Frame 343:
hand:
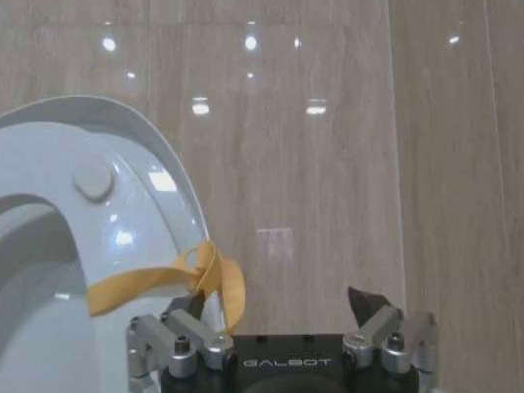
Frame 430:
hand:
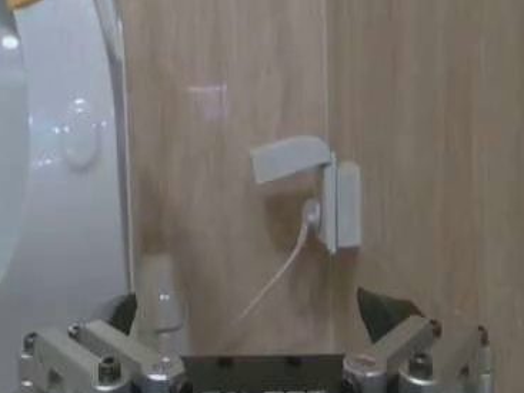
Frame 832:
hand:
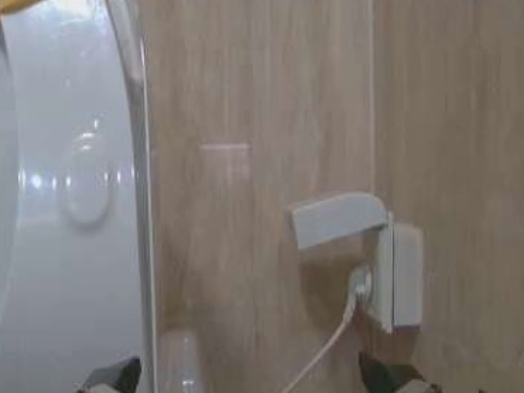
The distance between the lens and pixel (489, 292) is 44 cm.
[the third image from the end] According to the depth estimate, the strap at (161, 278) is 24 cm from the camera.
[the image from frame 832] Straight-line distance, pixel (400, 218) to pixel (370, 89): 15 cm.
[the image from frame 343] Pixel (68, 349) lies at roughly 29 cm from the camera.
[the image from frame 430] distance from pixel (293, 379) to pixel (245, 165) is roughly 63 cm
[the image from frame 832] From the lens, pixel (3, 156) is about 35 cm away.
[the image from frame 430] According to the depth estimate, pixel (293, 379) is 14 cm from the camera.
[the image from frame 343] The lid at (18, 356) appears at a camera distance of 29 cm.
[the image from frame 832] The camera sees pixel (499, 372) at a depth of 42 cm.
